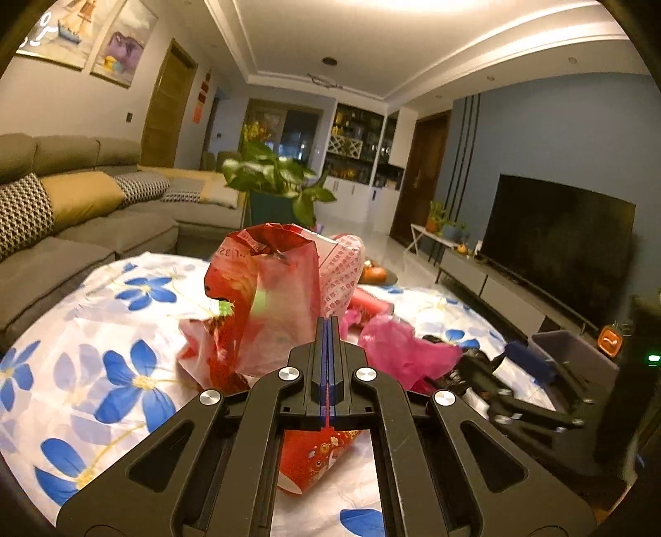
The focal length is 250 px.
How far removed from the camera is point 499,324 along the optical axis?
1.680 meters

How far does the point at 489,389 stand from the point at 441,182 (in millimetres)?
3580

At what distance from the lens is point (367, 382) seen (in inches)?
3.02

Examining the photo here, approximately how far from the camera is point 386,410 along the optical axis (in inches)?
2.51

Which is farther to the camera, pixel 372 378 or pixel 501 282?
pixel 501 282

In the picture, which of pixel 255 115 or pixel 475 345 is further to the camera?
pixel 255 115

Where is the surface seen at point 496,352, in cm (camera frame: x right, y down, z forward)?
(26.3, 13.9, 31.3)

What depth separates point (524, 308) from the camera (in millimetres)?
1308

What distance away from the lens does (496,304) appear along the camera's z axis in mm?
1585

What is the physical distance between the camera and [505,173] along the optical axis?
6.451 ft

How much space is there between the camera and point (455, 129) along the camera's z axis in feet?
9.216

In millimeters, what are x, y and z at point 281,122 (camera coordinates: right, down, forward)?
(-939, -2832, 4402)

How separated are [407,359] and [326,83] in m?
4.050

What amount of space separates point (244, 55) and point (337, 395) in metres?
4.592

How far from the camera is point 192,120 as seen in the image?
9.609 feet

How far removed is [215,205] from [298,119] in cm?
361.5

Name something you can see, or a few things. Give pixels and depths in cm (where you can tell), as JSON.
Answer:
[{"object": "floral-cloth counter", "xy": [103, 331]}, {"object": "crumpled red-and-white plastic bag", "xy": [285, 298], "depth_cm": 14.0}]

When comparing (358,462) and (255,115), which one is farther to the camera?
(255,115)
